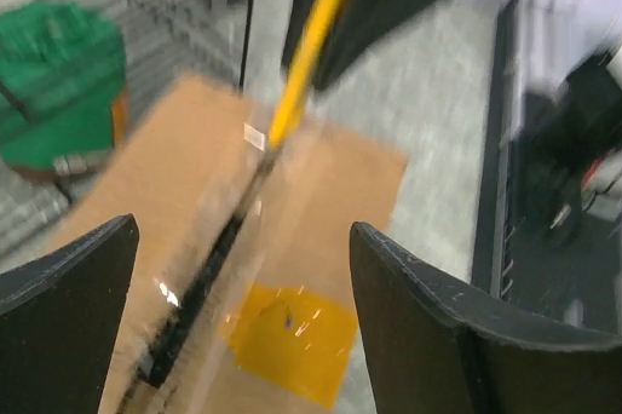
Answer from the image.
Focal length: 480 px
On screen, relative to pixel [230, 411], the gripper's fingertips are higher.
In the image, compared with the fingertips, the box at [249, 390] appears lower.
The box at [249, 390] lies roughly 4.0 inches from the fingertips.
